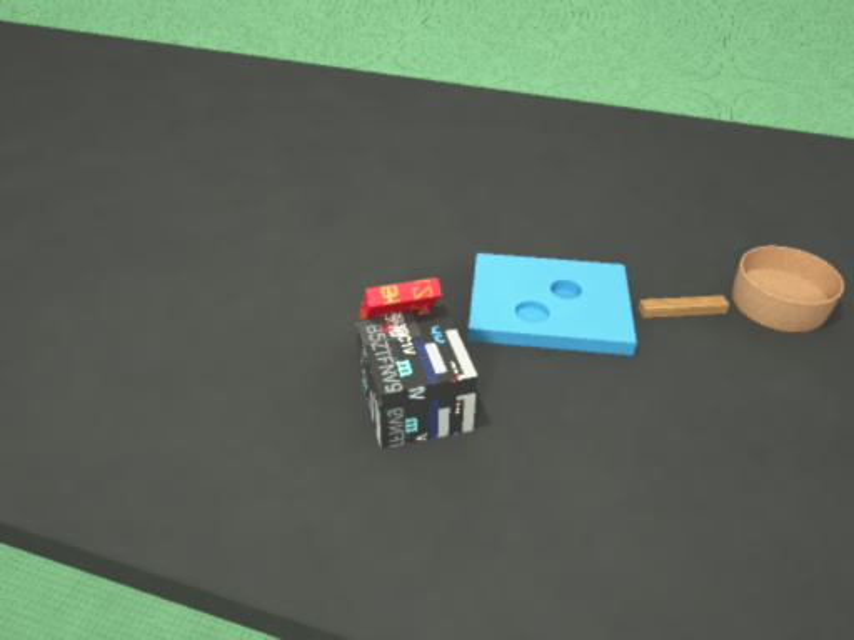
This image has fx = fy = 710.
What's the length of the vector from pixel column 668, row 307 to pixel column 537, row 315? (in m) 0.091
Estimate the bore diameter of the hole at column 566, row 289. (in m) 0.022
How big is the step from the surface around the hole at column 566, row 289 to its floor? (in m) 0.009
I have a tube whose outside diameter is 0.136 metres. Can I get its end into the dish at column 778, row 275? No.
